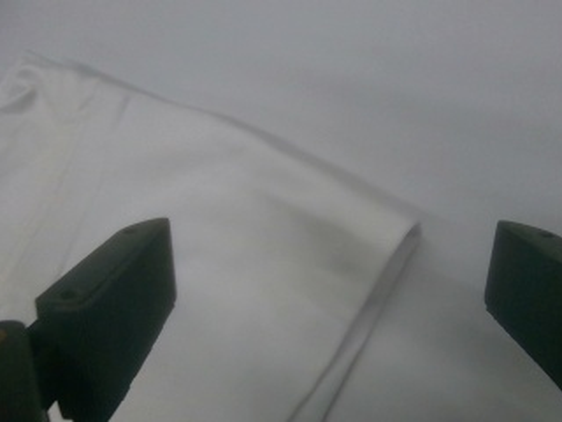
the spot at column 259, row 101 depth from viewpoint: 187 millimetres
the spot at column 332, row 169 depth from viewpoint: 160 millimetres
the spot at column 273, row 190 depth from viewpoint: 164 millimetres
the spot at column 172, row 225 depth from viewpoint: 172 millimetres
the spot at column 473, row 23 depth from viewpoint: 169 millimetres
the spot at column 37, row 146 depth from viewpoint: 220 millimetres
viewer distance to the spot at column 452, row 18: 174 millimetres
